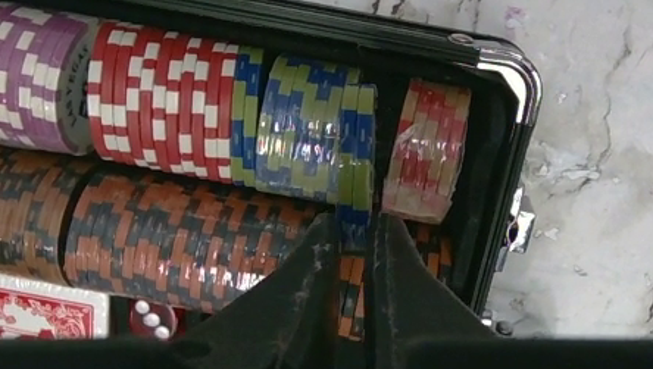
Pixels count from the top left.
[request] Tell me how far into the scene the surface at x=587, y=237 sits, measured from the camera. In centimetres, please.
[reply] 21 cm
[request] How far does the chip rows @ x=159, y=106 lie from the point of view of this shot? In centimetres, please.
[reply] 17 cm
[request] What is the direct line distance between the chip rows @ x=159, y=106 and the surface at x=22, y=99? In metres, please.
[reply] 0.04 m
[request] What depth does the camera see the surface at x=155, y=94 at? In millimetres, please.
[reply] 166 mm
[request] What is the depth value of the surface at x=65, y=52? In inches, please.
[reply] 7 in
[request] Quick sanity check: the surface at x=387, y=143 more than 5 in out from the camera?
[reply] yes
